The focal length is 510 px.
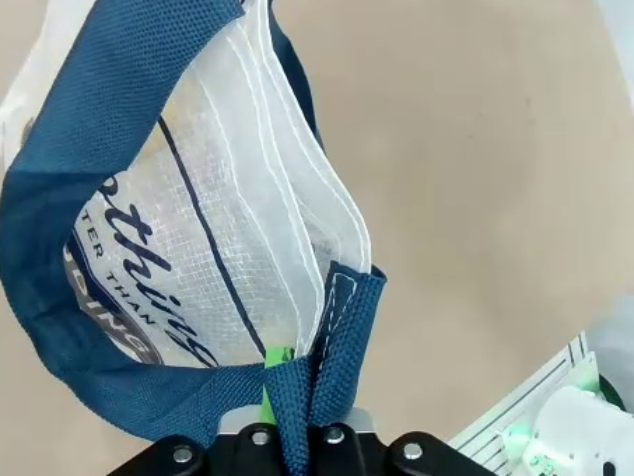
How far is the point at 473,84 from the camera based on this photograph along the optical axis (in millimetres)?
480

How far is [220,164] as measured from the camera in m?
0.119

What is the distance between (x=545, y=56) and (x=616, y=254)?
27.1 centimetres

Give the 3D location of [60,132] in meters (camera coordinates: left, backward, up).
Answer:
(0.068, -0.122, 0.029)

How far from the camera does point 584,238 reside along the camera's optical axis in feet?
1.819

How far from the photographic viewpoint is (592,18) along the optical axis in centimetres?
56.5

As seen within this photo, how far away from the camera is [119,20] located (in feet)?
0.340

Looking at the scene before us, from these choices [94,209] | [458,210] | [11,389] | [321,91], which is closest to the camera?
[94,209]

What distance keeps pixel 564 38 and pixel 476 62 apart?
0.165 m

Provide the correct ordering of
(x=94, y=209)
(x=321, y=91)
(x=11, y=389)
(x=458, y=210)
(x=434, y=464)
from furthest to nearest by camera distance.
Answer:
(x=458, y=210), (x=321, y=91), (x=11, y=389), (x=94, y=209), (x=434, y=464)

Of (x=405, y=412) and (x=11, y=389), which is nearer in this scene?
(x=11, y=389)

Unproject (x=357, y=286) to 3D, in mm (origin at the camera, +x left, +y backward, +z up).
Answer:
(-10, -119, -11)

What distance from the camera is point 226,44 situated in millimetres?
110

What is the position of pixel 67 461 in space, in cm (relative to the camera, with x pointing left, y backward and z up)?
(19.7, -33.8, -17.3)

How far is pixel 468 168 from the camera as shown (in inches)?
18.84

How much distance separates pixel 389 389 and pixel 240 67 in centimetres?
39.3

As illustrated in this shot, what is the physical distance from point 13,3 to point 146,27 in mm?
315

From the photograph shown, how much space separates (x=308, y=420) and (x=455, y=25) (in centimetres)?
46.5

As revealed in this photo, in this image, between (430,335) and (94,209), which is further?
(430,335)

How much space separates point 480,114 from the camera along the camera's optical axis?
1.589 ft

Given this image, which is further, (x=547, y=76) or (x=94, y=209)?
(x=547, y=76)

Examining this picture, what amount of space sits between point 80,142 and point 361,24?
14.38 inches

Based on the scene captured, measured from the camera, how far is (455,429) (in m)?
0.488
